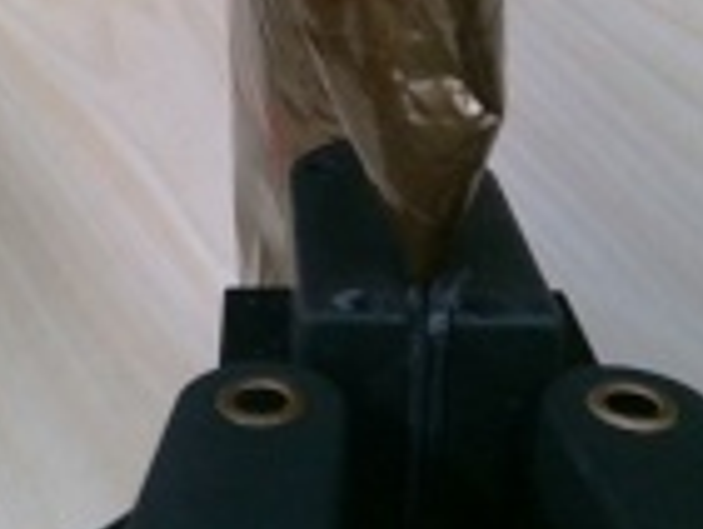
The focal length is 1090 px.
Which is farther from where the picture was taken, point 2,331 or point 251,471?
point 2,331

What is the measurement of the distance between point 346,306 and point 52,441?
19.4 cm

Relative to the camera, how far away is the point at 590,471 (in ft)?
0.222

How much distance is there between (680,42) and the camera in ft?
0.967

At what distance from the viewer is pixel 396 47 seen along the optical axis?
0.082 m

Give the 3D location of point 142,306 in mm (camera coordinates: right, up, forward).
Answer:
(-53, -10, 271)

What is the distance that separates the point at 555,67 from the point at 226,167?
0.093 meters

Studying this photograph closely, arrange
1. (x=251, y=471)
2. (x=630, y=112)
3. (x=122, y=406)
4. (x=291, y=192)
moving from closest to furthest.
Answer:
(x=251, y=471) < (x=291, y=192) < (x=122, y=406) < (x=630, y=112)

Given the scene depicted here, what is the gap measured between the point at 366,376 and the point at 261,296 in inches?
0.71

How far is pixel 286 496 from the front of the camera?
6.5 cm

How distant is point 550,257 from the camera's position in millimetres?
270

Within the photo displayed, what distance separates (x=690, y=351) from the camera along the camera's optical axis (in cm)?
25.7

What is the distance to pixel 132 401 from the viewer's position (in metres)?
0.260

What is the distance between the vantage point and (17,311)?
27.3 centimetres

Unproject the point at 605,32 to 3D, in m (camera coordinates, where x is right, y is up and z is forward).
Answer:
(0.070, 0.064, 0.298)

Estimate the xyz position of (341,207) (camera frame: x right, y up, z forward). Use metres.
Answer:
(-0.001, 0.005, 0.094)

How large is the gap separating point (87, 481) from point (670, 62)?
18.4 centimetres

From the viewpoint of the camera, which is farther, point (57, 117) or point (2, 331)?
point (57, 117)

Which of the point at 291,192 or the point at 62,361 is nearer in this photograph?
the point at 291,192

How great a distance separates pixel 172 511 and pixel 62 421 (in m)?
0.206

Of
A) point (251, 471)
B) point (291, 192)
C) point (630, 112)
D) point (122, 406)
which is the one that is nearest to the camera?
point (251, 471)

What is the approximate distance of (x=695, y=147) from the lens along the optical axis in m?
0.280

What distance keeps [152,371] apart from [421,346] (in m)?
0.192
